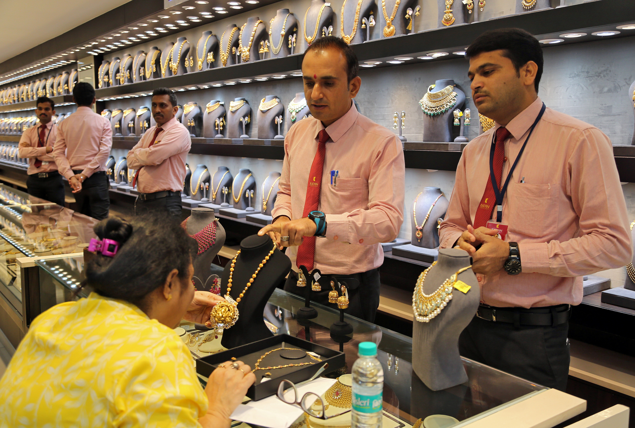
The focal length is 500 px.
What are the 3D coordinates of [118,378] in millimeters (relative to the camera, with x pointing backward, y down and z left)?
(-765, 252, 304)

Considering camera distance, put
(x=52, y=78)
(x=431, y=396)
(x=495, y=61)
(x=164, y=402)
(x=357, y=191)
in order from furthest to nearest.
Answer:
(x=52, y=78) > (x=357, y=191) > (x=495, y=61) > (x=431, y=396) > (x=164, y=402)

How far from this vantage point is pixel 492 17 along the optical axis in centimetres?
271

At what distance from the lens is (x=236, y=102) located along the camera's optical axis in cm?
461

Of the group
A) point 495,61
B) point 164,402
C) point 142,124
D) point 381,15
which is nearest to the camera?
point 164,402

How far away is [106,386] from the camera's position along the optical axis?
771 mm

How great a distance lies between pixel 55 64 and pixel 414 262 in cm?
914

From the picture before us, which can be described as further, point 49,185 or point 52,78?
point 52,78

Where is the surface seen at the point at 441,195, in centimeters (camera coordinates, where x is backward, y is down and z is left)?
(-293, -11, -73)

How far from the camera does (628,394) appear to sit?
1.89 metres

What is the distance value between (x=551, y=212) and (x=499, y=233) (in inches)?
6.3

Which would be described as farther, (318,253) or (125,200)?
(125,200)

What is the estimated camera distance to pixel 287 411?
100 cm

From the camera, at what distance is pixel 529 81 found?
151 centimetres

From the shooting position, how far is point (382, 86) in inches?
137

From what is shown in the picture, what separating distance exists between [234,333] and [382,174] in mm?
744

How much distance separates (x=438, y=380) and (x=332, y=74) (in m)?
1.06

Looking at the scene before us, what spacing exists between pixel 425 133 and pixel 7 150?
1144cm

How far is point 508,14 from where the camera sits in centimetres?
264

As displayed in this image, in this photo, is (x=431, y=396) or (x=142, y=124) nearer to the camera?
(x=431, y=396)

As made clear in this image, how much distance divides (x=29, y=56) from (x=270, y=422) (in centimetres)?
1091

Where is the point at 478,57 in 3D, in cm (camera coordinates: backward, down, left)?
(-153, -48, -49)

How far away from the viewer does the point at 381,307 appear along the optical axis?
9.76 feet
